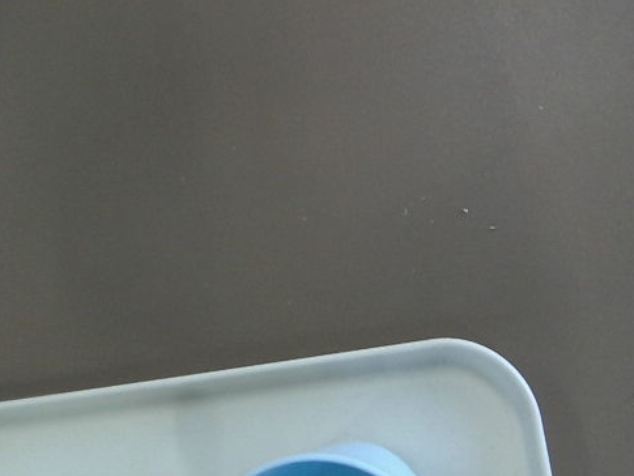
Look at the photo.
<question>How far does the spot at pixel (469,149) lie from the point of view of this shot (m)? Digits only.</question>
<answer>0.256</answer>
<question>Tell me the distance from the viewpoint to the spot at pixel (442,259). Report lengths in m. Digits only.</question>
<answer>0.251</answer>
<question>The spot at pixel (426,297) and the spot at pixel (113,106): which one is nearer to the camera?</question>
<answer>spot at pixel (426,297)</answer>
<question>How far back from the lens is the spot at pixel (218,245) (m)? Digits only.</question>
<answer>0.272</answer>
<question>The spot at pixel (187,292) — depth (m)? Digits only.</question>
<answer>0.271</answer>
